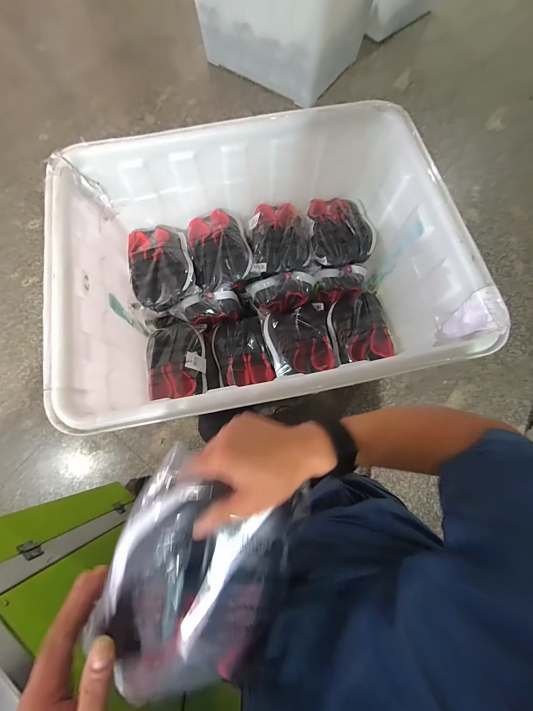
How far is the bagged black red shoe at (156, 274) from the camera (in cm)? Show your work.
Opposite edges: (160, 225), (160, 312)
Actual size across the view ≈ 29.0 cm
Size in pixels = 312 − 225 = 87 px
Focal length ≈ 280 px
Distance = focal length × actual size / size in pixels = 280 × 29.0 / 87 = 93.3 cm
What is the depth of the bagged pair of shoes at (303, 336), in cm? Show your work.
Opposite edges: (304, 304), (320, 372)
Actual size across the view ≈ 22.8 cm
Size in pixels = √((320 − 304)² + (372 − 304)²) = 70 px
Distance = focal length × actual size / size in pixels = 280 × 22.8 / 70 = 91.2 cm
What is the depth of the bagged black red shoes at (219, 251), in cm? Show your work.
Opposite edges: (216, 209), (216, 290)
Actual size across the view ≈ 26.5 cm
Size in pixels = 290 − 209 = 81 px
Distance = focal length × actual size / size in pixels = 280 × 26.5 / 81 = 91.6 cm
